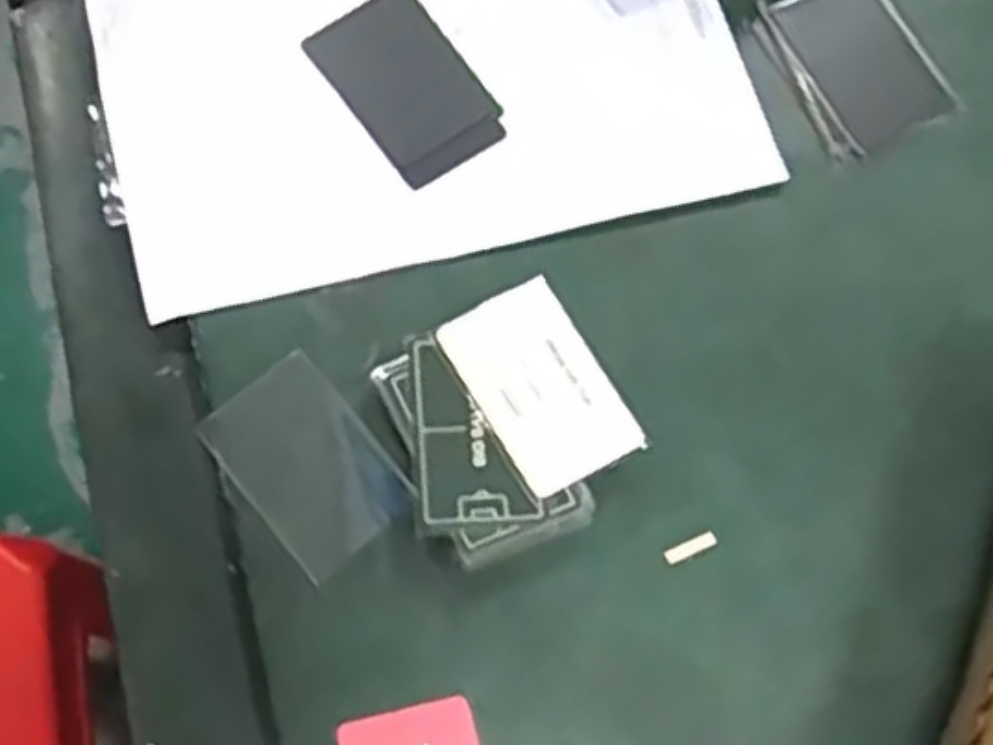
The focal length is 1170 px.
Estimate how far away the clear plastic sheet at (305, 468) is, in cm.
49.2
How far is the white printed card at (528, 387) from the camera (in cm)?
48.9
